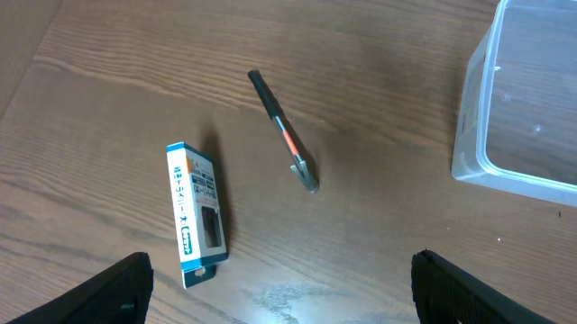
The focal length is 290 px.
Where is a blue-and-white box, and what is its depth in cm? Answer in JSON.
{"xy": [193, 187], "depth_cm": 30.8}
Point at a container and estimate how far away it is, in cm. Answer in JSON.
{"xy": [516, 140], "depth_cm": 34.2}
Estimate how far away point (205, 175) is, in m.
0.348
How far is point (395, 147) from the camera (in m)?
0.360
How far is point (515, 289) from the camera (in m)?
0.308
